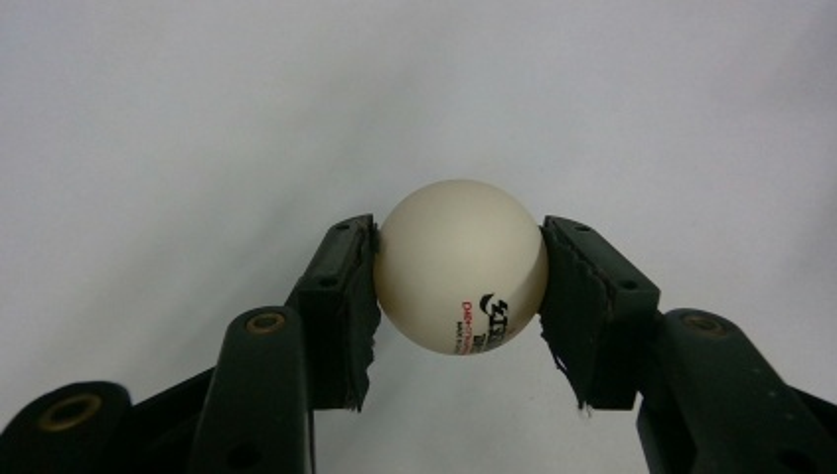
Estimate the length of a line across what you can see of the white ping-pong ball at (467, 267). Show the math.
Actual size ≈ 3.4 cm
Opposite edges: (374, 267), (547, 267)
Size in pixels = 547 - 374 = 173 px
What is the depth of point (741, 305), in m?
0.180
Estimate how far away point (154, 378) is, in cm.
16.6
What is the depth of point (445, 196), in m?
0.083
